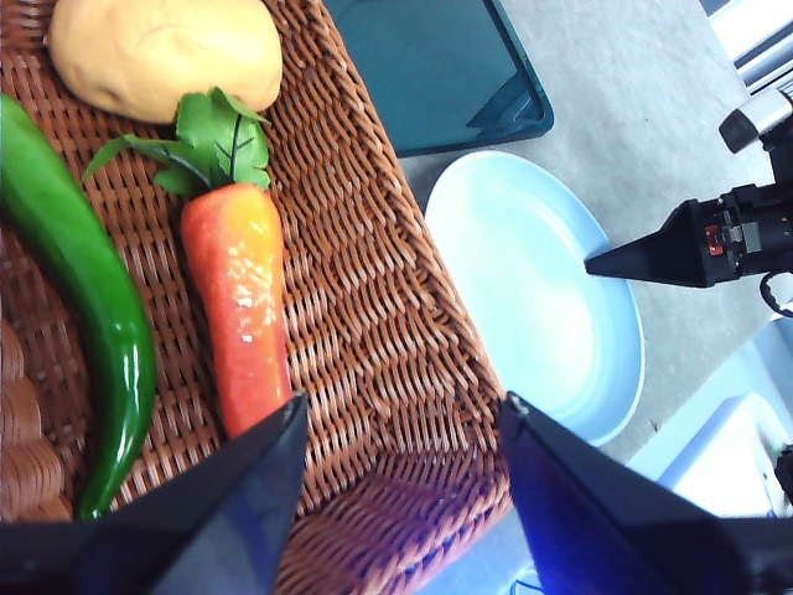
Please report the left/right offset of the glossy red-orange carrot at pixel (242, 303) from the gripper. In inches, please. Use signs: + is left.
2.5

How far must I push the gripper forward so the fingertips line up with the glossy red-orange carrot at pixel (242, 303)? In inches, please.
3.6

